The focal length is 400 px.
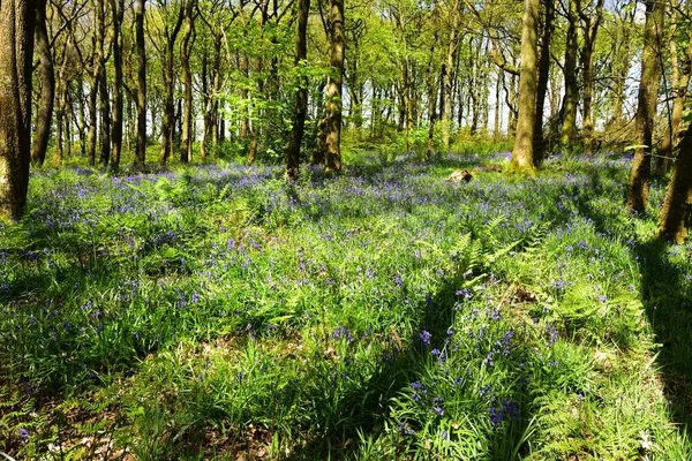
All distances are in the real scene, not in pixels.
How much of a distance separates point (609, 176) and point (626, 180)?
0.59m

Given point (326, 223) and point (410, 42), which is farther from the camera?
point (410, 42)

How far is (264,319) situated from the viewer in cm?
371

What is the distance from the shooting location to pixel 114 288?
4008mm

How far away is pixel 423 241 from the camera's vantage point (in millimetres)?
4918

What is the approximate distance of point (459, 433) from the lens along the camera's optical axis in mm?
2379

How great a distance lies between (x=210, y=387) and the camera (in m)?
2.81

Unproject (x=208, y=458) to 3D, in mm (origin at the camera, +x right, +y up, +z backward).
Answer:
(-849, -1403, -2438)

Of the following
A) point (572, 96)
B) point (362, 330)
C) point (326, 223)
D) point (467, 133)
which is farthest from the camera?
point (467, 133)

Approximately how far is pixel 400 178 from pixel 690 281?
7868 mm

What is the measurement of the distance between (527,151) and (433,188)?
3.98m

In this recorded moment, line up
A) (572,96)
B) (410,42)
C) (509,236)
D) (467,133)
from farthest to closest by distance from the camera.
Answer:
(467,133), (410,42), (572,96), (509,236)

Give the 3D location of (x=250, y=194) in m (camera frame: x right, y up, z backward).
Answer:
(-2.02, 0.77, -8.40)

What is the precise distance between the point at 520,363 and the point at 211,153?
3379 centimetres

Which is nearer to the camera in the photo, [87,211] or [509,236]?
[509,236]

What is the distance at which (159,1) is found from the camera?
23.8 metres

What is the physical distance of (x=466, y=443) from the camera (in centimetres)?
233

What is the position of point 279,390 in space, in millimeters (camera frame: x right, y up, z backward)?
(-452, -1089, -2697)

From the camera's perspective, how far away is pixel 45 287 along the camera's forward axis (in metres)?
4.26

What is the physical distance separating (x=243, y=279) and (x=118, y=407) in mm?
1763

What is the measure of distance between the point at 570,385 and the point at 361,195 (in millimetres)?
6384

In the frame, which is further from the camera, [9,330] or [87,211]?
[87,211]

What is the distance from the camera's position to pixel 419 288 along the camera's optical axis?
3910 mm
